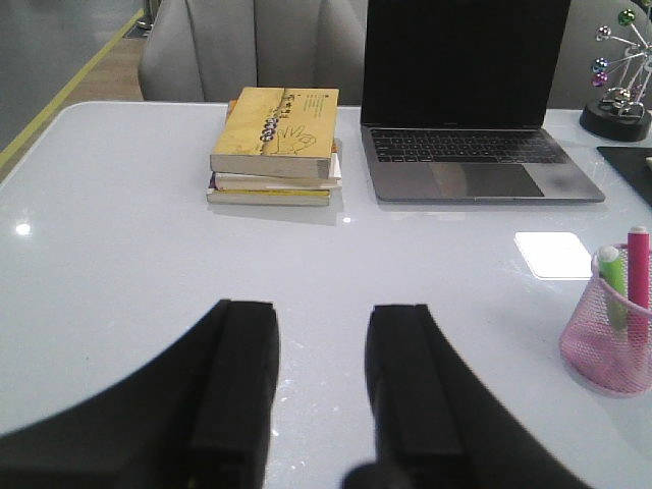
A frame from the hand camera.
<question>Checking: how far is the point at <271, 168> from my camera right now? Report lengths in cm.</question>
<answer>59.9 cm</answer>
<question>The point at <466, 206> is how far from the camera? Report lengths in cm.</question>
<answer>64.2 cm</answer>
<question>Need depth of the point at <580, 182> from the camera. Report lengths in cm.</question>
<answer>68.6 cm</answer>
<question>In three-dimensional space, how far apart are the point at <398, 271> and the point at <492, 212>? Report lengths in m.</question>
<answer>0.178 m</answer>
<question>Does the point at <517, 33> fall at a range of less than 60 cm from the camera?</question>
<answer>no</answer>
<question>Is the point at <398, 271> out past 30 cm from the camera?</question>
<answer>yes</answer>
